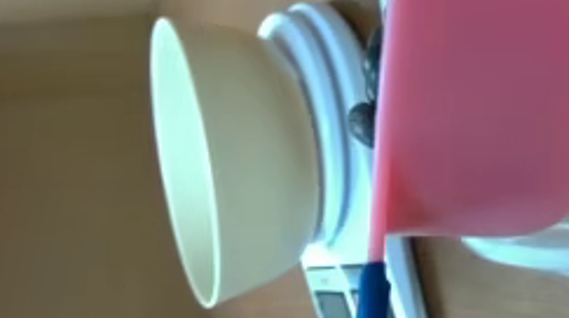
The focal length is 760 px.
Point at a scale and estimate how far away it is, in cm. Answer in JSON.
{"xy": [317, 43], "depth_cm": 41.3}
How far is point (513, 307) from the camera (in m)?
0.326
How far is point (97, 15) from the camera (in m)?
1.151
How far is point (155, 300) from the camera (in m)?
1.144
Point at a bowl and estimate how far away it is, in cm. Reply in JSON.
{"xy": [237, 160], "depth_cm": 36.9}
